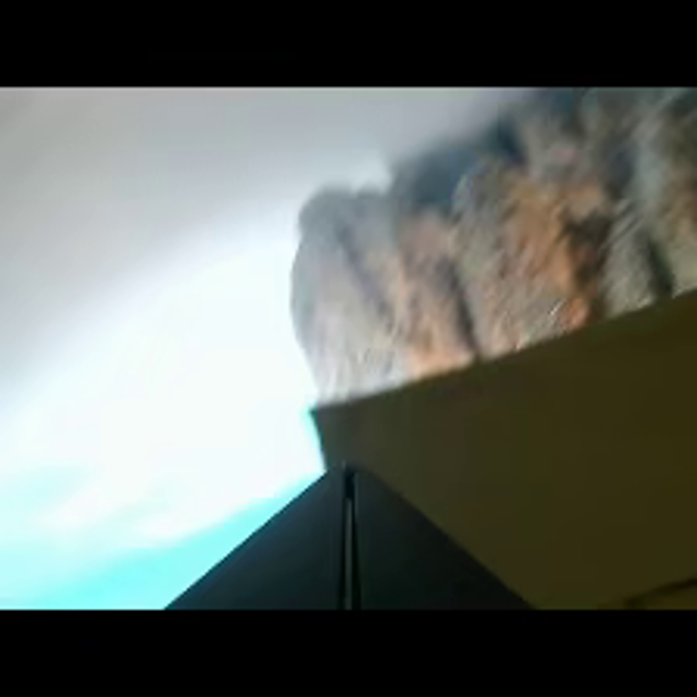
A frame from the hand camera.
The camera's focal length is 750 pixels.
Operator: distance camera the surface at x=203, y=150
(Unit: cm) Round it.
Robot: 62
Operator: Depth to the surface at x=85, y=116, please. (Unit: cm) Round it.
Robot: 67
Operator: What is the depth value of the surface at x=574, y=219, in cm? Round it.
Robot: 52
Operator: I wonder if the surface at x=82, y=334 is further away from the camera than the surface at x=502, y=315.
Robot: yes
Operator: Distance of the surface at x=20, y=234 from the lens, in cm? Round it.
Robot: 64
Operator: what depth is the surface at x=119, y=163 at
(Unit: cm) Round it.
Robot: 64
